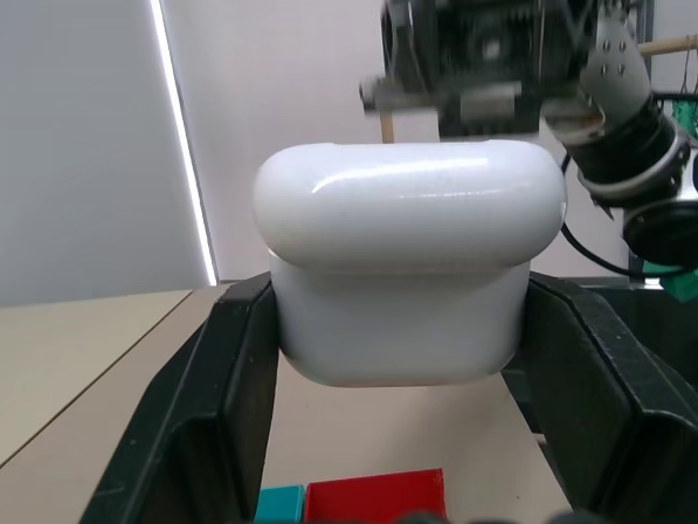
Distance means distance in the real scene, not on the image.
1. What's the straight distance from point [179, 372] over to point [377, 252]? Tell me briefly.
Just about 3.5cm.
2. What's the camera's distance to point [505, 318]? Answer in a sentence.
The camera is 8.7cm from point [505, 318].
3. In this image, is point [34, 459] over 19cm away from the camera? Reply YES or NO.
YES.
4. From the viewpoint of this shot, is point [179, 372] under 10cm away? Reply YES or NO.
YES.
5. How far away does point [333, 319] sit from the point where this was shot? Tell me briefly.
8.8cm, roughly.
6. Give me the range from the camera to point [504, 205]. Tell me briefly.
7.0cm or so.
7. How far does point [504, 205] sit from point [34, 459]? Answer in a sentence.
They're about 41.8cm apart.
